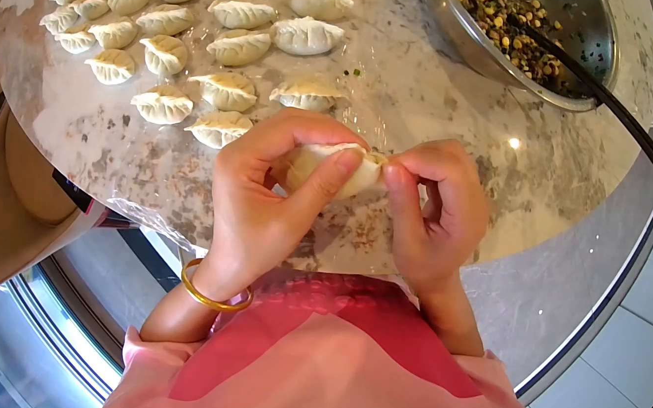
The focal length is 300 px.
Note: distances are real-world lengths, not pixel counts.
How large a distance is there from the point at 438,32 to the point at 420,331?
288 millimetres

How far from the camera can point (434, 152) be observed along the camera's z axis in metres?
0.171

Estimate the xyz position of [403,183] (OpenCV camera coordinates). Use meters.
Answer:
(0.047, -0.012, 0.179)

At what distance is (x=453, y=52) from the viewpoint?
25.9 cm

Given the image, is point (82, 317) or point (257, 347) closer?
point (257, 347)

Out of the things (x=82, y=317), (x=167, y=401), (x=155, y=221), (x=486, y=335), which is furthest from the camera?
(x=486, y=335)

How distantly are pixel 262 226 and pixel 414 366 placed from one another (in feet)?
0.531

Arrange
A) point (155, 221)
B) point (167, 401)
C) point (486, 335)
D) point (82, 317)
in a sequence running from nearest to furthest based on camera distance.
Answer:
point (167, 401)
point (155, 221)
point (82, 317)
point (486, 335)

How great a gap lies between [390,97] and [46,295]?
1.541 metres

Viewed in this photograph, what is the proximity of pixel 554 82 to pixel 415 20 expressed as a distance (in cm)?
16.5

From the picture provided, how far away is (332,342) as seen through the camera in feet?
0.719

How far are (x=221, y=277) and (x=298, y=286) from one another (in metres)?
0.128

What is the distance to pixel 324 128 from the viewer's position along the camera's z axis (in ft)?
0.542

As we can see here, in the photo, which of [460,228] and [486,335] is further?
[486,335]

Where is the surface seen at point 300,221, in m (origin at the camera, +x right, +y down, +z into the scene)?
(-0.015, 0.010, 0.170)

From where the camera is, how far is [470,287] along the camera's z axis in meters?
1.103

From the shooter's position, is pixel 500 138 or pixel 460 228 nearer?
pixel 460 228

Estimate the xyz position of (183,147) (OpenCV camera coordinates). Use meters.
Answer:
(-0.134, -0.053, 0.260)

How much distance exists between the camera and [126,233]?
0.960 meters

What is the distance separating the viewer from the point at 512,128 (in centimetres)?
27.5

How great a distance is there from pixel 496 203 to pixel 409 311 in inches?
5.70

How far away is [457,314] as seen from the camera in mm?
255

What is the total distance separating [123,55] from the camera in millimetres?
226
